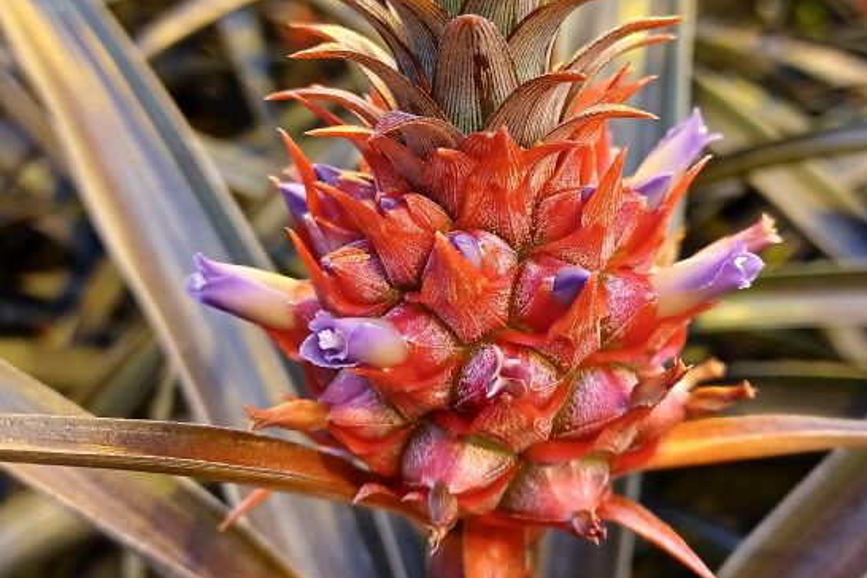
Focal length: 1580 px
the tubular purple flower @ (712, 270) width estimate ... 0.8 cm
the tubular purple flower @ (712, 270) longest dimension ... 2.3 cm
